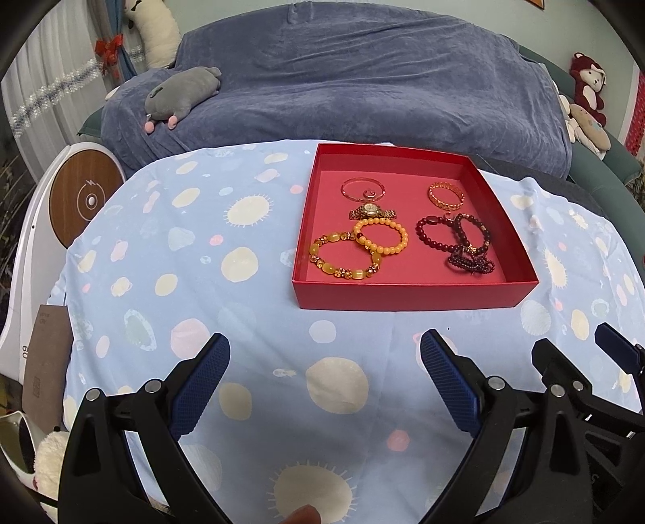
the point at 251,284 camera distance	25.3 cm
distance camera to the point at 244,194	35.3 cm
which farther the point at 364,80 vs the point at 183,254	the point at 364,80
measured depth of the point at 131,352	20.0 cm
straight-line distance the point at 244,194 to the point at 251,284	16.8 cm
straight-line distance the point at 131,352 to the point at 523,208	59.7 cm
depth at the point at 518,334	19.5 cm
